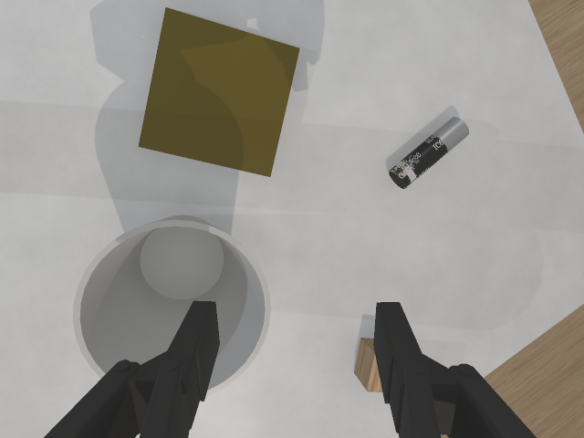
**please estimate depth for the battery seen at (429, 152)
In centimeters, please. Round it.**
33cm

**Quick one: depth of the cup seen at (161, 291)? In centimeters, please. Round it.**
32cm

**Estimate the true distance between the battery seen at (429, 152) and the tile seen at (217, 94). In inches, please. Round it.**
6in

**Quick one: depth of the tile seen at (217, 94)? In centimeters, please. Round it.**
30cm

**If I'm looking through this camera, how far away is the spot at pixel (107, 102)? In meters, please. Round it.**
0.30m

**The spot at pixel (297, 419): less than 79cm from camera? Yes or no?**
Yes

